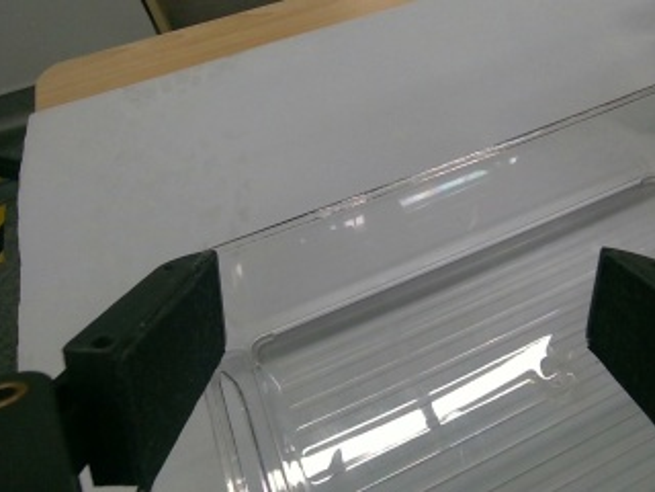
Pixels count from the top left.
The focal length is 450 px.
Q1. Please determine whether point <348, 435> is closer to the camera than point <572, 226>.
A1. Yes.

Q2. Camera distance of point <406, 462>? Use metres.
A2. 0.183 m.

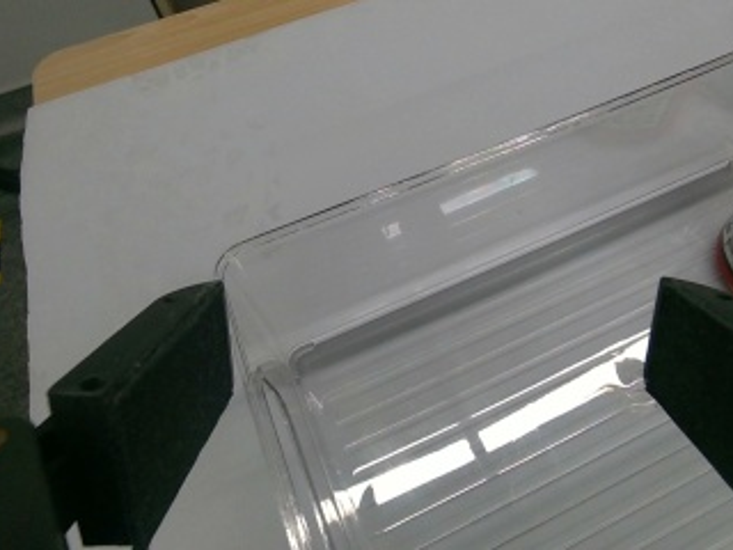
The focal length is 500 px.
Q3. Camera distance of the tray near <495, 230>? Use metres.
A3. 0.240 m.

